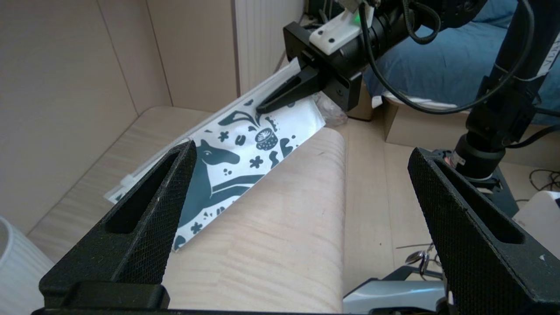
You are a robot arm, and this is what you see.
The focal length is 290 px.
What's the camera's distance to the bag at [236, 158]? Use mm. about 303 mm
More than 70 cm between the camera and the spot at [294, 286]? no
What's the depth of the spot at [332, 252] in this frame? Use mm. about 317 mm
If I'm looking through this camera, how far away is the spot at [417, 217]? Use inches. about 48.6 in
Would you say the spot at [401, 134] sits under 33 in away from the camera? no
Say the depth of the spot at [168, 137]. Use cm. about 44.9 cm
